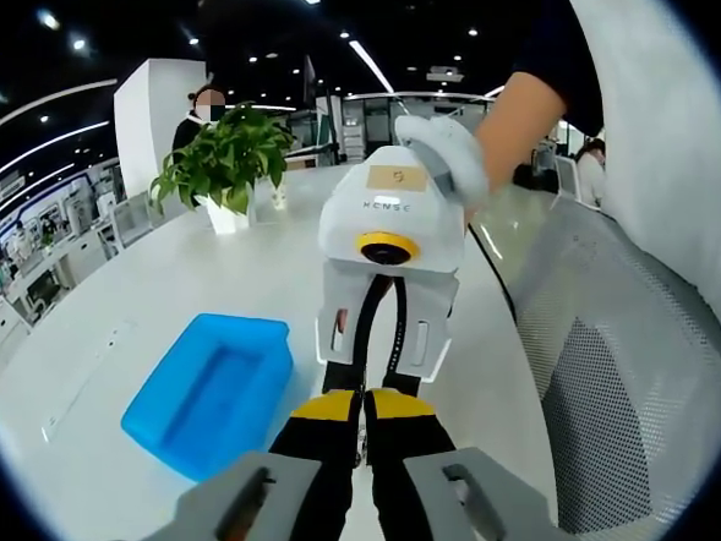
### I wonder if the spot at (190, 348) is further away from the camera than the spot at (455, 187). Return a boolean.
True

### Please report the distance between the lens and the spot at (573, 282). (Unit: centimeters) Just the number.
22.4

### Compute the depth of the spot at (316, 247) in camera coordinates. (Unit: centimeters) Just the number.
50.3

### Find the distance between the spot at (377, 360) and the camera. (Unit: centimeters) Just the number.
25.2

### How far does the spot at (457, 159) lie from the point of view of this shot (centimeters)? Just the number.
10.5

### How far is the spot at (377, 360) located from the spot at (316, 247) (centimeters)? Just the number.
30.3

